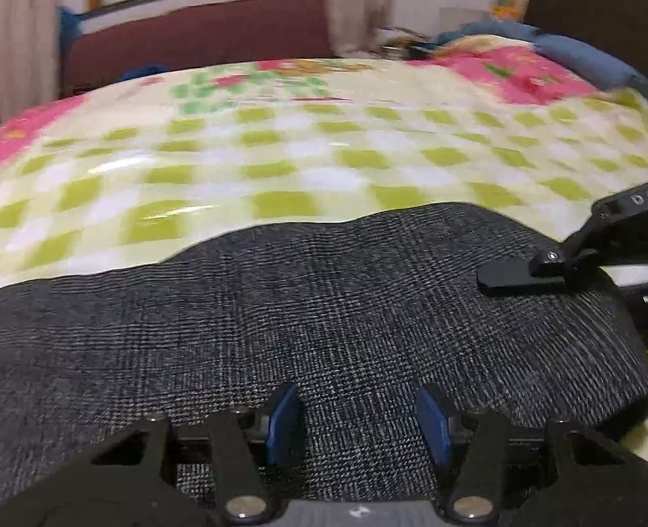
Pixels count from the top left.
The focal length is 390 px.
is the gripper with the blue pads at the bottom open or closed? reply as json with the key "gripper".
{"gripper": "open"}
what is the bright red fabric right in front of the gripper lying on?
the fabric in front of the gripper is dark grey rather than bright red, and it's lying on a green and white checkered cover.
distance from camera to the spot at pixel 110,223 in inches? Tell me briefly.
The spot at pixel 110,223 sits about 12.2 in away.
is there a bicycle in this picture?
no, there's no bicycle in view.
I'd like the distance from the camera to the spot at pixel 119,180. I need it in inches. Tell me briefly.
The camera is 15.0 in from the spot at pixel 119,180.
Does the checkered bedspread at 303,160 or the spot at pixel 146,49 sit farther from the camera? Tell me briefly.
The farther one is the spot at pixel 146,49.
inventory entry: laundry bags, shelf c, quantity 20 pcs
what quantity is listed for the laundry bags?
20 pcs
Not the pixel distance, the real one: how far is the checkered bedspread at 303,160 from the spot at pixel 146,49 in inches? Tell me briefly.
My estimate is 76.1 in.
